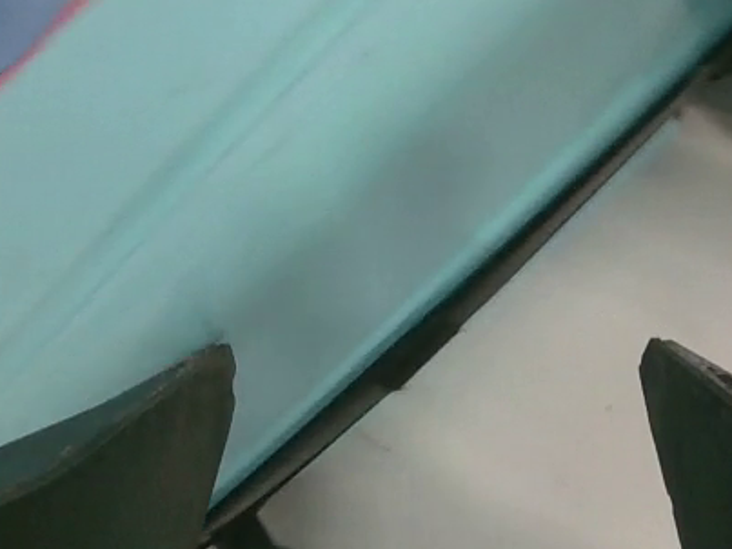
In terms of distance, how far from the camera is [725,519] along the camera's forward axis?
0.316 feet

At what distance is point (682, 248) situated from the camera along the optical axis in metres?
0.290

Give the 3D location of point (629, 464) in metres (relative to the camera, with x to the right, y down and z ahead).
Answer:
(0.119, 0.085, 0.297)

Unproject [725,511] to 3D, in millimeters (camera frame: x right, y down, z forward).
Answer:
(53, 35, 96)

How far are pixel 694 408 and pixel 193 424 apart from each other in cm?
8.6

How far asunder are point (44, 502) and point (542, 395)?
0.266 metres

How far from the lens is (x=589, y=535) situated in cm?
30.4

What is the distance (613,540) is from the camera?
0.298m

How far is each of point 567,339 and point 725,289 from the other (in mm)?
73

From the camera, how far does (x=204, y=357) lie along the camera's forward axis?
135mm

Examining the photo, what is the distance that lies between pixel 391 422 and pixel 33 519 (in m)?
0.279

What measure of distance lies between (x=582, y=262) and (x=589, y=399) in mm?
63

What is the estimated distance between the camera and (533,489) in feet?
1.037

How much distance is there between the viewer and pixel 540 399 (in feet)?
1.040

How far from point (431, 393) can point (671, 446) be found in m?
0.225

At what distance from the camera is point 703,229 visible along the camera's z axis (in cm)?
28.6

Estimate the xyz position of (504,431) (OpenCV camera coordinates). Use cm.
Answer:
(6.8, 7.5, 32.4)

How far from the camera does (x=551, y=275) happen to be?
318mm
